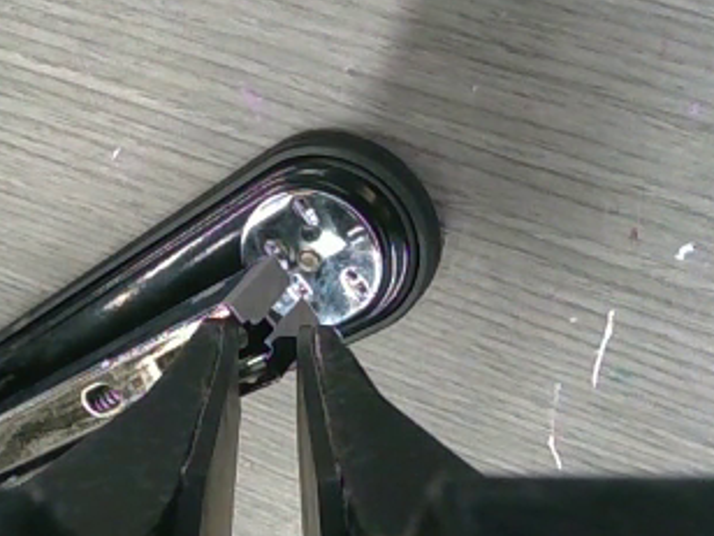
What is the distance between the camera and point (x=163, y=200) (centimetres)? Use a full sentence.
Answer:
In this image, the depth of point (x=163, y=200) is roughly 19 cm.
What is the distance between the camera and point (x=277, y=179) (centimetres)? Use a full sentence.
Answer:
In this image, the depth of point (x=277, y=179) is roughly 17 cm.
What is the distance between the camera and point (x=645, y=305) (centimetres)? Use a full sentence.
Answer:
In this image, the depth of point (x=645, y=305) is roughly 17 cm.
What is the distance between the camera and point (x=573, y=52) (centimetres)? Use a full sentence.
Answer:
In this image, the depth of point (x=573, y=52) is roughly 16 cm.
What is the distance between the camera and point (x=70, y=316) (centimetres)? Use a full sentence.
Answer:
In this image, the depth of point (x=70, y=316) is roughly 20 cm.
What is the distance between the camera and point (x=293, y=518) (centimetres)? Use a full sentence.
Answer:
In this image, the depth of point (x=293, y=518) is roughly 22 cm.
